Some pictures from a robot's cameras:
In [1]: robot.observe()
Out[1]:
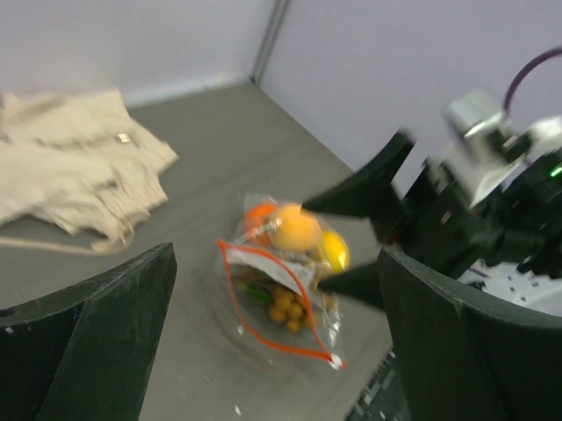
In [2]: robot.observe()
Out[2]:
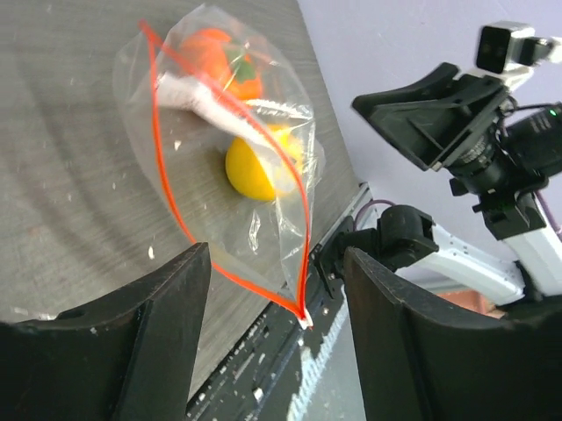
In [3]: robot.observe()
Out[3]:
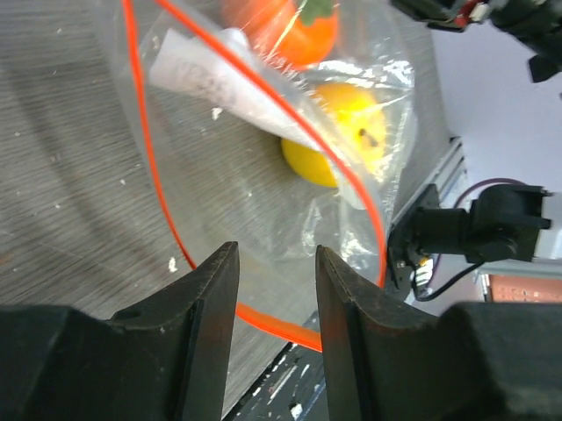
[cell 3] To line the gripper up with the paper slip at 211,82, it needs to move two centimetres left.
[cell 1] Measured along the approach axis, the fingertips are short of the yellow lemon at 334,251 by twenty-four centimetres.
